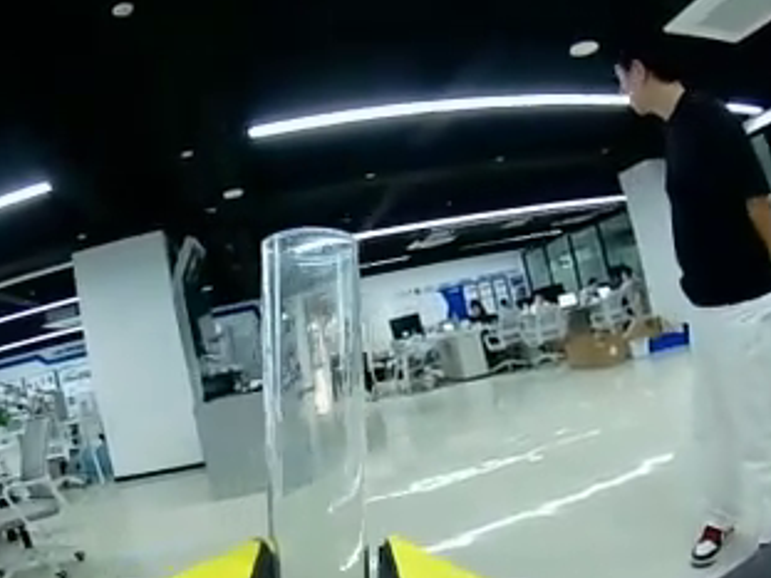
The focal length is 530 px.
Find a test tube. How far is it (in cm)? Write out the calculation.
Position in the image: (313, 378)
Edge pixels: (270, 529), (362, 526)
Apparent span = sqrt((362 - 270)^2 + (529 - 526)^2) = 92 px
Physical span ≈ 2.0 cm
Distance from the camera = focal length * physical span / apparent span = 530 * 2.0 / 92 = 11.5 cm
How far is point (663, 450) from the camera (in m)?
2.514
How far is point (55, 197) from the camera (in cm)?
378.0
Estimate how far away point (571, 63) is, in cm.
332.2
